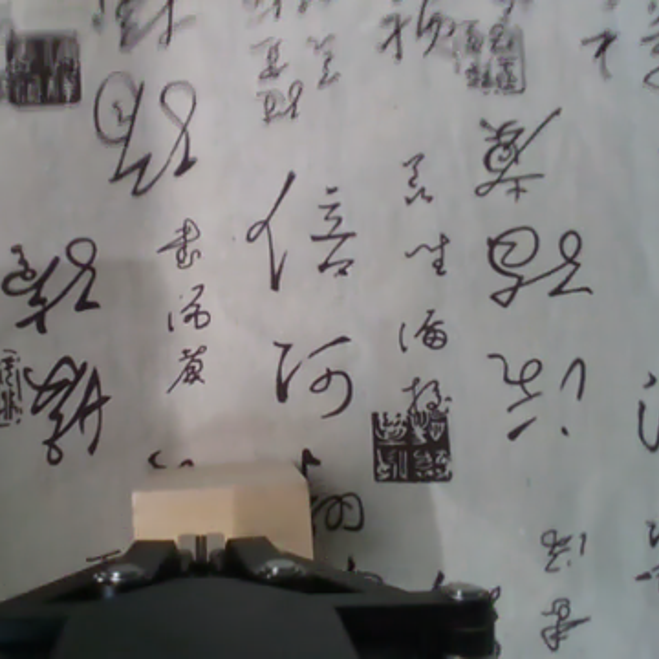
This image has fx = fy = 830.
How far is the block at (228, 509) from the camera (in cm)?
27.5
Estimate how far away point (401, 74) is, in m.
0.341
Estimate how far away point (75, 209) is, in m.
0.336
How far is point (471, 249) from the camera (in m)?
0.336
